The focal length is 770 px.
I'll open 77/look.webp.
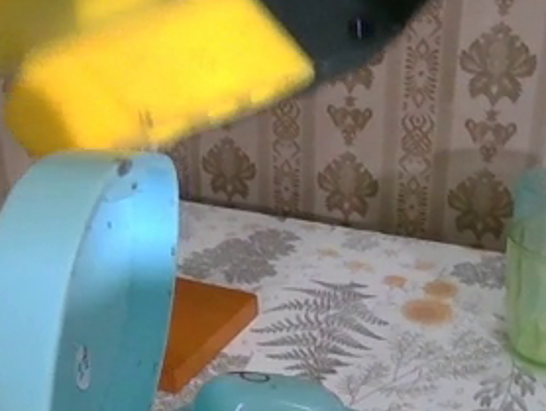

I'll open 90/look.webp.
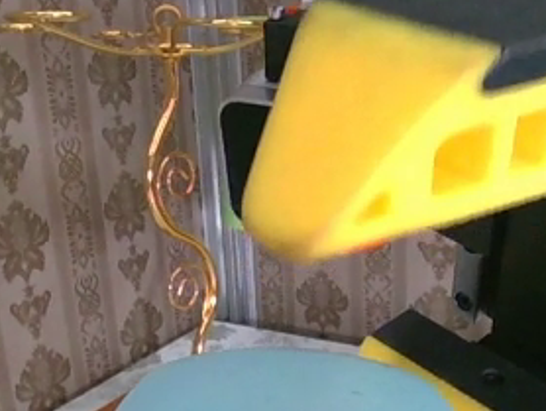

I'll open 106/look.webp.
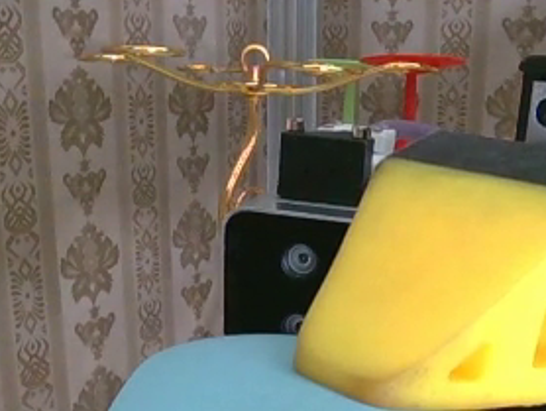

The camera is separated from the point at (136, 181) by 73.0 centimeters.
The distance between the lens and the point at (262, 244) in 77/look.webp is 72.6 centimeters.
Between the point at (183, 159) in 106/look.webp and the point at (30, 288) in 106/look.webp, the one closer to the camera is the point at (30, 288) in 106/look.webp.
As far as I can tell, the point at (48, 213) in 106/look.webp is 65.1 centimeters from the camera.
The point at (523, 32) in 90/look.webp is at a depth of 10.4 centimeters.
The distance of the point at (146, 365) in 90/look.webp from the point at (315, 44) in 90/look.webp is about 71.1 centimeters.
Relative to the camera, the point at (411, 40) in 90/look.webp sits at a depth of 10.6 centimeters.
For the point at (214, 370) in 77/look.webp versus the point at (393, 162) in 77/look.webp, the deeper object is the point at (393, 162) in 77/look.webp.
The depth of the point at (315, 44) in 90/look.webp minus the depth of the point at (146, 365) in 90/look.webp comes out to -67.1 centimeters.
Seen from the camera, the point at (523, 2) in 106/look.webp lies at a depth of 73.7 centimeters.
